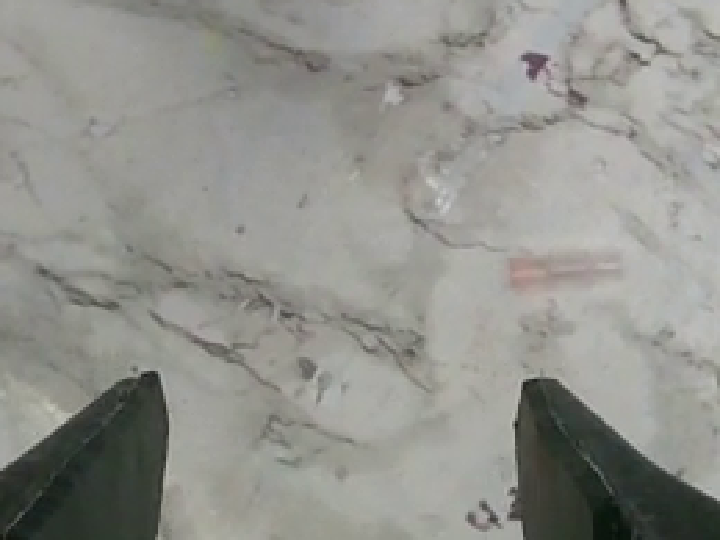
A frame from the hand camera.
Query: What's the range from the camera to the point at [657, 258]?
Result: 32.9 centimeters
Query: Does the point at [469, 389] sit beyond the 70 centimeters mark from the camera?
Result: No
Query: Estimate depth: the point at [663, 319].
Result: 32.6 centimeters
